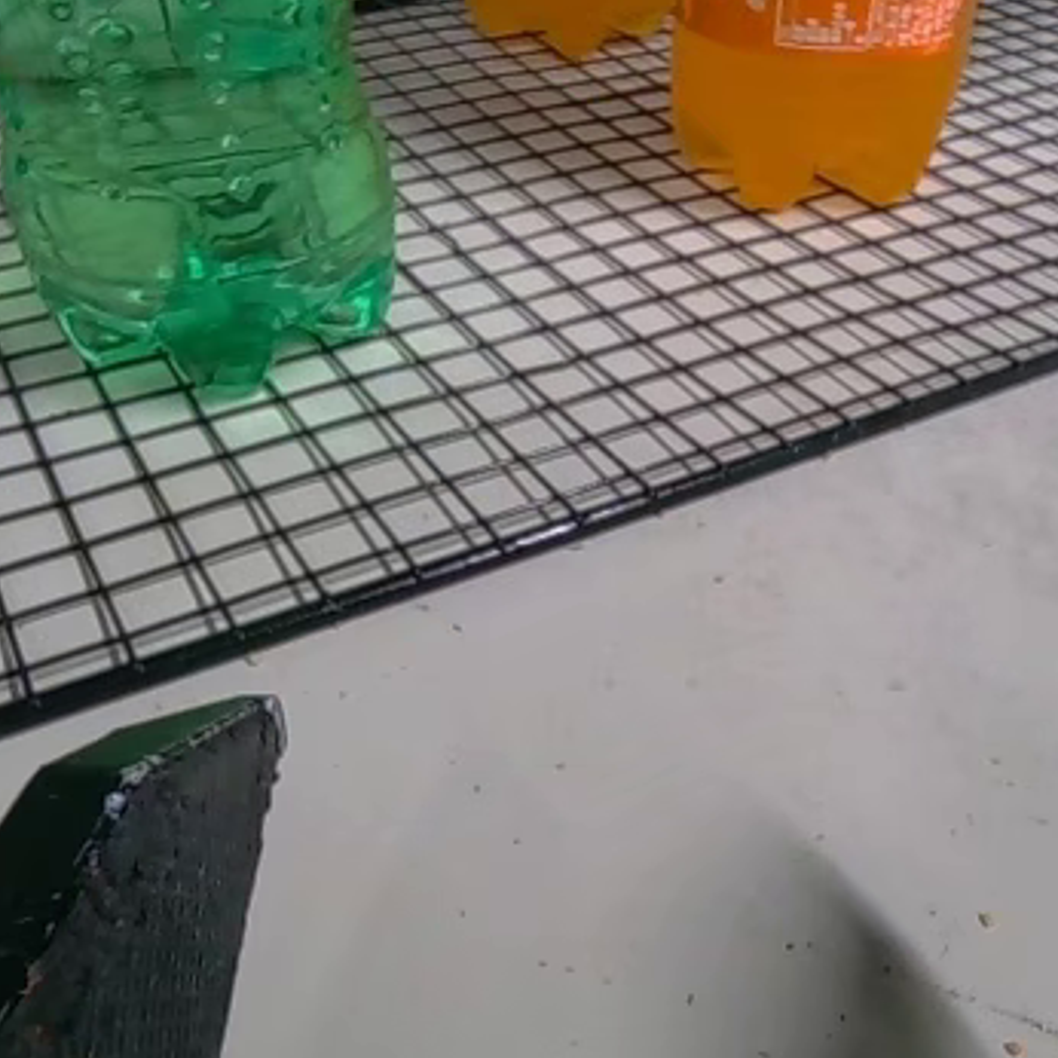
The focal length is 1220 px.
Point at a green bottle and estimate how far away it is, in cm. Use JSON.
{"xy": [197, 169], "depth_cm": 17.3}
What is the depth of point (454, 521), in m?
0.172
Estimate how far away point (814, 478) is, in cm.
18.0
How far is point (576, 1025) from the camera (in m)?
0.112
